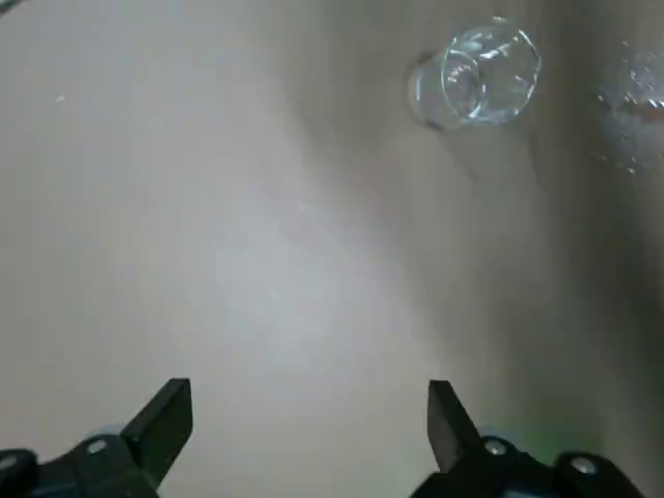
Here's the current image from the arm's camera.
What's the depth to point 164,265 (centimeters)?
51.6 cm.

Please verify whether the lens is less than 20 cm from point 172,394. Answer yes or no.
yes

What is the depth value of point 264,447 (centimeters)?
Around 59.2 cm.

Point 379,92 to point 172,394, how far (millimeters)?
roughly 443 mm

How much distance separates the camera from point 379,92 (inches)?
Point 379,92 sits about 19.0 in away.

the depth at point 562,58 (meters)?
Point 562,58 sits about 0.486 m away.

